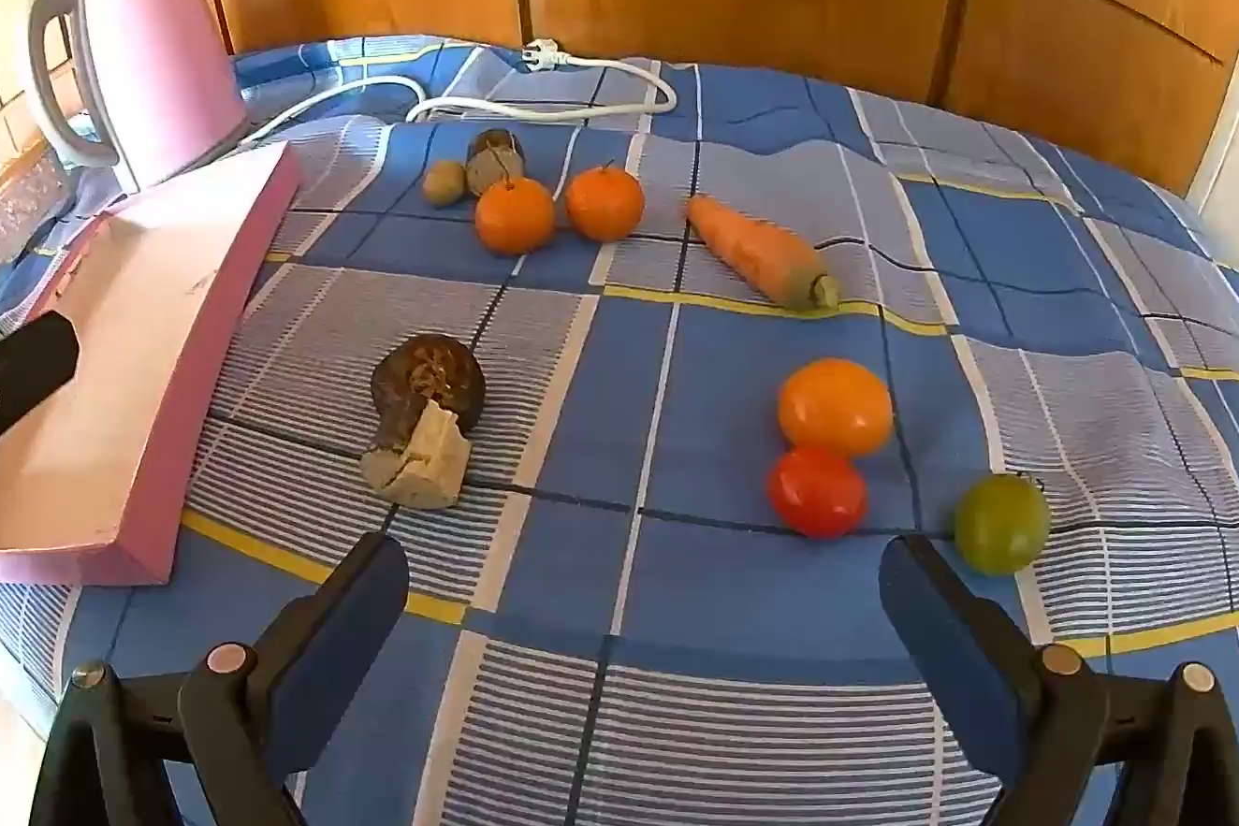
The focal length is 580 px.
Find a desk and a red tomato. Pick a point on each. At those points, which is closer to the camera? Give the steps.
Desk: at (750, 742), depth: about 12.5 cm
Red tomato: at (817, 492), depth: about 16.2 cm
Compare the depths: 12.5 < 16.2
Closer: desk
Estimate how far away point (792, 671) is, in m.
0.139
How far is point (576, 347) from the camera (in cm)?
22.9
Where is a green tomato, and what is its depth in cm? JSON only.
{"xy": [1002, 522], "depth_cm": 14.5}
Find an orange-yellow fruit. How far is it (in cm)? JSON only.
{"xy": [836, 405], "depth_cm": 17.8}
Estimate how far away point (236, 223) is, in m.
0.294
